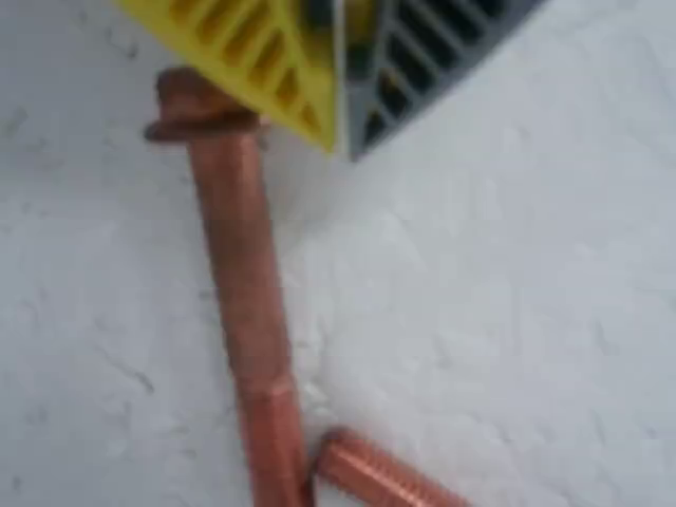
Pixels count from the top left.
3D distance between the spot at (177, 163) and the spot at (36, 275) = 5 cm
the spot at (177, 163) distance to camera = 12 cm
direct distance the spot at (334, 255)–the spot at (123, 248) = 6 cm
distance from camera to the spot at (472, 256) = 13 cm
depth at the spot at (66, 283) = 13 cm
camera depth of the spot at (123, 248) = 13 cm
